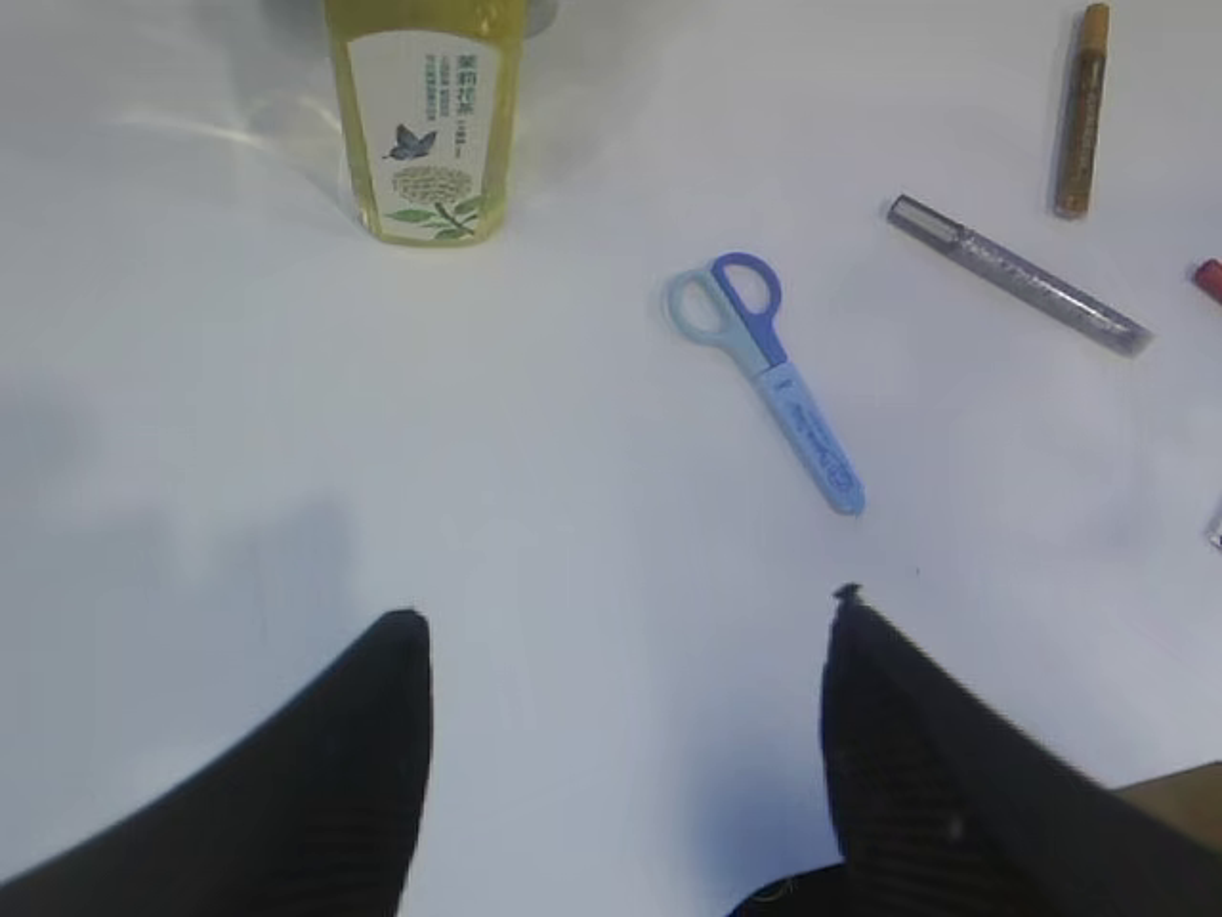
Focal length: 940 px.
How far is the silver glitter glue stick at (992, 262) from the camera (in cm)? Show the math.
Physical size ≈ 13.0 cm
Opposite edges: (892, 206), (1143, 347)
Size in the image = √((1143 − 892)² + (347 − 206)²) = 288 px
Depth = focal length × physical size ÷ size in the image = 940 × 13.0 ÷ 288 = 42.4 cm
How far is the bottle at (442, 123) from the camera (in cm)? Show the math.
Physical size ≈ 5.5 cm
Opposite edges: (342, 123), (510, 123)
Size in the image = 510 − 342 = 168 px
Depth = focal length × physical size ÷ size in the image = 940 × 5.5 ÷ 168 = 30.8 cm
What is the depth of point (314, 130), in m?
0.397
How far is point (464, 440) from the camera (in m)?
0.367
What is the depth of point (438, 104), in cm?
29.8
